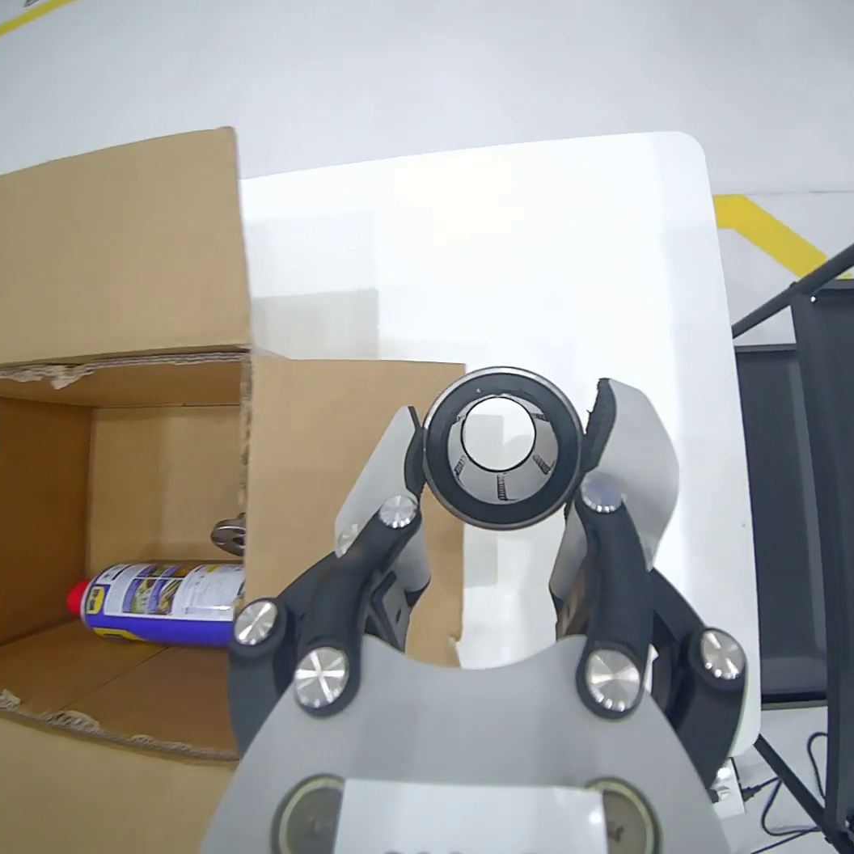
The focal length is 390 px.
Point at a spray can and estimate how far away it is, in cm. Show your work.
Position in the image: (158, 603)
Edges: (154, 642), (156, 563)
Size in pixels = sqrt((156 - 154)**2 + (642 - 563)**2) = 79 px
Physical size ~ 6.5 cm
Depth = focal length * physical size / size in pixels = 390 * 6.5 / 79 = 32.1 cm
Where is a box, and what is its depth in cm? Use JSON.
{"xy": [133, 422], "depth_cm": 38.4}
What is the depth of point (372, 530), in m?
0.09
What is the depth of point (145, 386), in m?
0.28
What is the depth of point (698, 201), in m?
0.36
